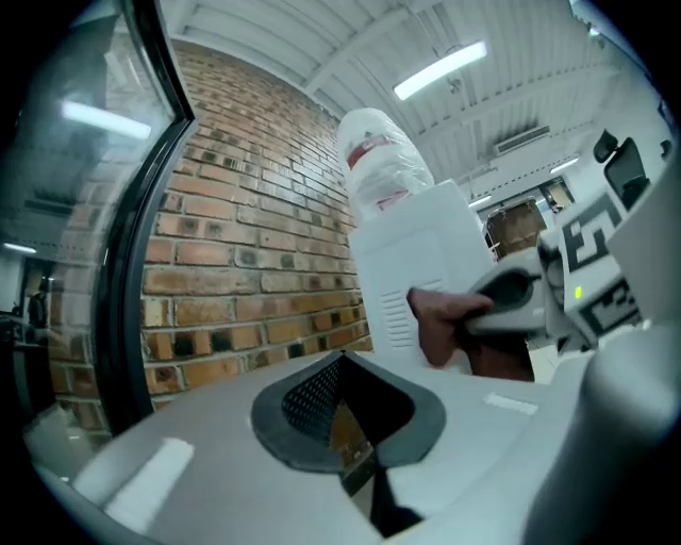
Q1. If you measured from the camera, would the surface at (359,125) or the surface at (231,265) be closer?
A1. The closer one is the surface at (231,265).

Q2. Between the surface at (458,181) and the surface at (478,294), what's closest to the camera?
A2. The surface at (478,294), by the look of it.

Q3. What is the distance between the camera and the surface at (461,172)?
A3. 266.3cm or so.

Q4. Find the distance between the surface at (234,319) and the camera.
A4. Maybe 29.2cm.

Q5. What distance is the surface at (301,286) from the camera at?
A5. Around 44.2cm.

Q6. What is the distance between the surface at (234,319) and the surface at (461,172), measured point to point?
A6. Estimated: 433.9cm.

